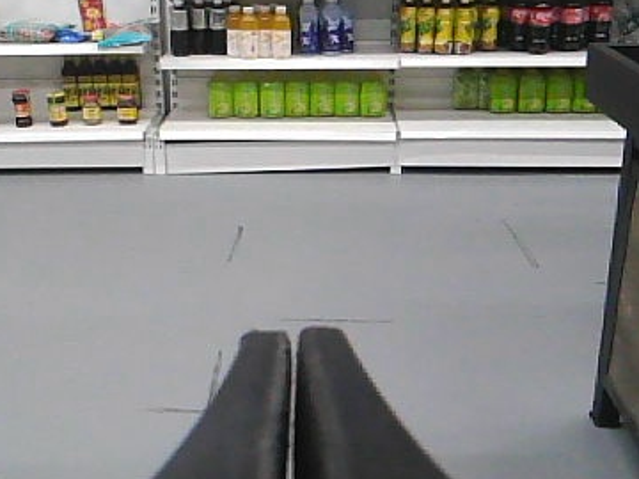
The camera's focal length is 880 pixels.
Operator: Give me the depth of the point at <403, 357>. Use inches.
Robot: 79.2
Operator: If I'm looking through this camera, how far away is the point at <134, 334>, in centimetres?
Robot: 209.8
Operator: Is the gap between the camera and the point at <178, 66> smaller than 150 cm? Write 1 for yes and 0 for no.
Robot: 0
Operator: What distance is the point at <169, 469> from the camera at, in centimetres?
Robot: 8.1
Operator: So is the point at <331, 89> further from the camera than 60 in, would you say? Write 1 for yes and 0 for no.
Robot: 1
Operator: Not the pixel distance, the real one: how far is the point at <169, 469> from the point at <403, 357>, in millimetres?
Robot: 1955
